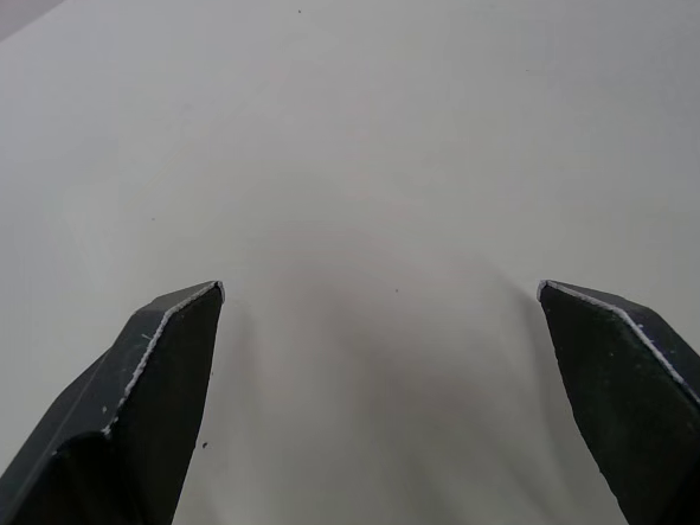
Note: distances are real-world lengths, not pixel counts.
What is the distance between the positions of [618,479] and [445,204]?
3.10 inches

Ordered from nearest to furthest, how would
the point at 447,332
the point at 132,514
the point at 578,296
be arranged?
the point at 132,514
the point at 578,296
the point at 447,332

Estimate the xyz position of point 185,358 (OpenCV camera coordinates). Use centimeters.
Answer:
(-2.8, 1.6, 7.8)

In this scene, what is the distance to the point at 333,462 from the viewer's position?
99 mm

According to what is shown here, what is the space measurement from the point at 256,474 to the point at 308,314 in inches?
1.57

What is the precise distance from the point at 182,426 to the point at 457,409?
0.186 feet

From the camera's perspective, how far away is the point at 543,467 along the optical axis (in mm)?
90

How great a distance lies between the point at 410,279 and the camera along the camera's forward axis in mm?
120

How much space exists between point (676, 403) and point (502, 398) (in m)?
0.04

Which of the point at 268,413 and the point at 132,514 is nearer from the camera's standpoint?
the point at 132,514

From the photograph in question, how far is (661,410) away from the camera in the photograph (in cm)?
6.3

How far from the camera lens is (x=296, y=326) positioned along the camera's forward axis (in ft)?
0.39

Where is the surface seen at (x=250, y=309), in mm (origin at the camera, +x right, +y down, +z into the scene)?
(-27, 13, 126)

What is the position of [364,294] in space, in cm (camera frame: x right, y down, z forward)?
(0.4, 0.8, 12.1)

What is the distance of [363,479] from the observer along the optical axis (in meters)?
0.10

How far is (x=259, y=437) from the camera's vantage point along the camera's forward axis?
0.10 meters

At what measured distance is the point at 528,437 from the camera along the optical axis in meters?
0.09

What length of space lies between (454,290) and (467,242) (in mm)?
15

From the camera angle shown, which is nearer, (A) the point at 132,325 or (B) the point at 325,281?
(A) the point at 132,325

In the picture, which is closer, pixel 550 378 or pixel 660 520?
pixel 660 520

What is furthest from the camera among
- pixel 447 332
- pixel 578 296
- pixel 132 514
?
pixel 447 332

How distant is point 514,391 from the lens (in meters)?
0.10

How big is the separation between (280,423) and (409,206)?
0.223ft
